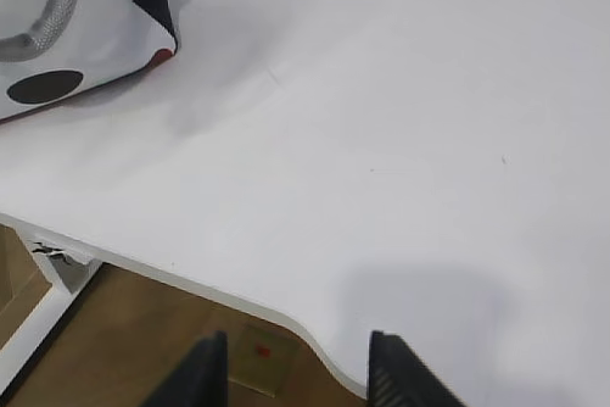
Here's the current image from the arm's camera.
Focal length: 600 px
Along where the gripper points, the separation between its tips and the bag near (0,49) is 27.5 centimetres.
The left-right offset of the bag near (0,49) with respect to the end effector is 16.6 centimetres to the left.
In image space, the end effector points at the bag near (0,49) after moving up.
